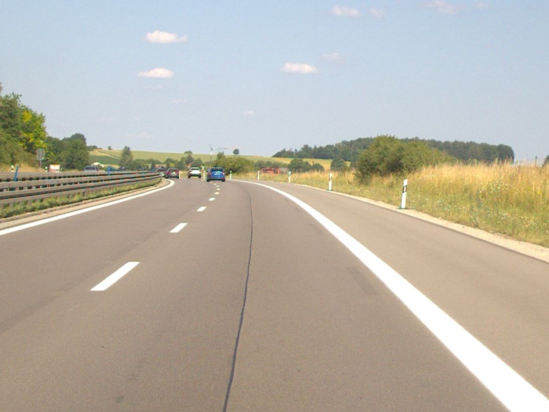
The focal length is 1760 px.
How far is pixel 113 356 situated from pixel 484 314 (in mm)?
5320

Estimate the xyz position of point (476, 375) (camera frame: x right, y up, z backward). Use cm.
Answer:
(147, -122, -1278)

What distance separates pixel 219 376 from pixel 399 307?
6223mm

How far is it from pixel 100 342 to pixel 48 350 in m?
0.76

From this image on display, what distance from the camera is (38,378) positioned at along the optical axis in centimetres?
1245

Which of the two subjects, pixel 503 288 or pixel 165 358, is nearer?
pixel 165 358

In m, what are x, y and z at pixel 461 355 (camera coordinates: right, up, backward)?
(1.50, -1.18, -14.09)

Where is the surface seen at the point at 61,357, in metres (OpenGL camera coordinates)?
(-1.65, -1.16, -13.63)

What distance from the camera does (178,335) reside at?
15446mm

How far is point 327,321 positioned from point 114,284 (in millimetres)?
5291

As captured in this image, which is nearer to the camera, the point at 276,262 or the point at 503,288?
the point at 503,288

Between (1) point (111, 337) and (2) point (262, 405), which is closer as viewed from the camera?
(2) point (262, 405)

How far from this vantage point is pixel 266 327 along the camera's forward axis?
1623 centimetres

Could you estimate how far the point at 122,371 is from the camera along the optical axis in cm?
1273

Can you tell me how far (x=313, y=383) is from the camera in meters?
12.2

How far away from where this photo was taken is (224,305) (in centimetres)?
1877

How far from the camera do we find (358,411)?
10.8 metres

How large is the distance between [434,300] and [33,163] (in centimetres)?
3402

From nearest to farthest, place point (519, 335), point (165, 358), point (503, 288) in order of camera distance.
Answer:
1. point (165, 358)
2. point (519, 335)
3. point (503, 288)

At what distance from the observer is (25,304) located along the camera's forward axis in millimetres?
18699

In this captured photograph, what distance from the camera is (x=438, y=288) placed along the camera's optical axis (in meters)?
21.5

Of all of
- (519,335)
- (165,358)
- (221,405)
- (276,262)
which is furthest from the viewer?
(276,262)

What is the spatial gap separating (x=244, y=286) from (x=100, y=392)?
10021 mm
